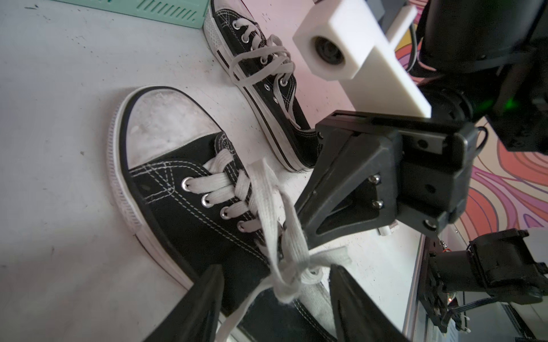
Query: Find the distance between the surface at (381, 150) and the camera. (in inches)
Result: approximately 4.5 in
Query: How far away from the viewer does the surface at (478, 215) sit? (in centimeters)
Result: approximately 54.2 cm
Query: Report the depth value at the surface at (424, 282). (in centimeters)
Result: approximately 32.5 cm
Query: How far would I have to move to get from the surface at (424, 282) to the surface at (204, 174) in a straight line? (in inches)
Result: approximately 15.8 in
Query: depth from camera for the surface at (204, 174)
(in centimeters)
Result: approximately 13.7 cm
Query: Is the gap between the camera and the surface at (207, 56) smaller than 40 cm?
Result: yes
